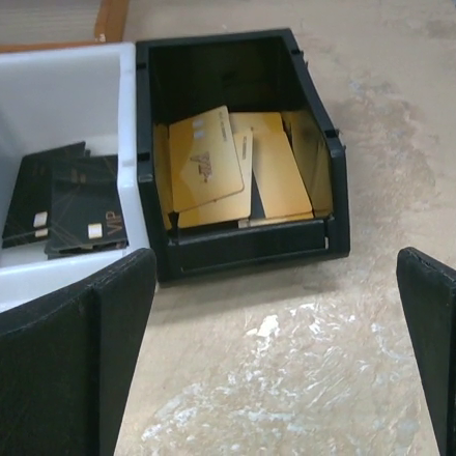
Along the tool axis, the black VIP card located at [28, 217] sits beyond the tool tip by 10.0 cm.
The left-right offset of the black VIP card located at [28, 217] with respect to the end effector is 18.0 cm left.
